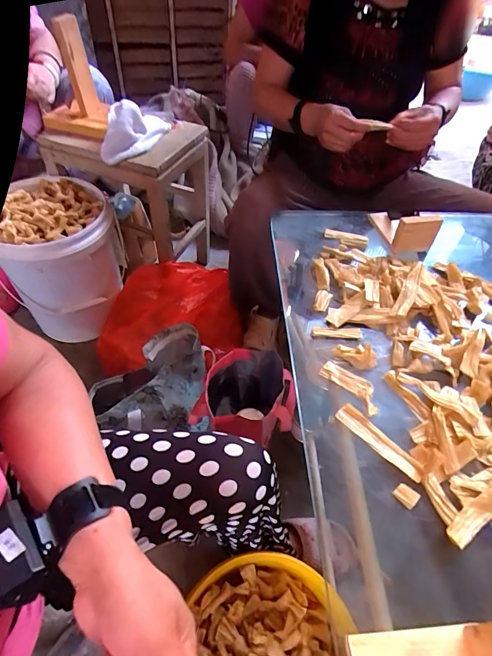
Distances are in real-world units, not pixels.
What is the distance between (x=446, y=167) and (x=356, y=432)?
2087 mm

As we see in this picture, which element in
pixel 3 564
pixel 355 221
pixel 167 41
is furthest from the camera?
pixel 167 41

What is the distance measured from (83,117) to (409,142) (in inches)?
29.62

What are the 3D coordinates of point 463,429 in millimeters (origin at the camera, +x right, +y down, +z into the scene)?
(264, 123, 447)

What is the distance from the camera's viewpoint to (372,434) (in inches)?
17.76

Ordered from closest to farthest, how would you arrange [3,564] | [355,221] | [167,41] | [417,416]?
[3,564], [417,416], [355,221], [167,41]

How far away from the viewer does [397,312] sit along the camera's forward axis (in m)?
0.56

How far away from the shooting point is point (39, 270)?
2.739 feet

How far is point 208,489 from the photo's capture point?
0.40 m

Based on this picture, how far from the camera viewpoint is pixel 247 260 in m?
0.81

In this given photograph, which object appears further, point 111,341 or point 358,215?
point 111,341

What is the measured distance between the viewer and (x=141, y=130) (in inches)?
32.96

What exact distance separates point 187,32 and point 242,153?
2.370 feet

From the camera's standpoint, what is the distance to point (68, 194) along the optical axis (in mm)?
884

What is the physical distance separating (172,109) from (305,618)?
5.921 feet

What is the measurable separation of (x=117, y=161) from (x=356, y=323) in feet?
2.13

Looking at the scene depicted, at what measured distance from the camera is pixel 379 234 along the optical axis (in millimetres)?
711

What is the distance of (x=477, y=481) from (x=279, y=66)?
874 mm

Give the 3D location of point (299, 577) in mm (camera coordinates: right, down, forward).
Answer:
(84, 396, 585)

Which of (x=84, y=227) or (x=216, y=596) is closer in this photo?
(x=216, y=596)

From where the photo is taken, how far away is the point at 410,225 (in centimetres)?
63.7

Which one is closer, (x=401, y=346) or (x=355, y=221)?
(x=401, y=346)

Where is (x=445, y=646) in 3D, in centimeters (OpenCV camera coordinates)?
(17.1, 27.2, 31.6)
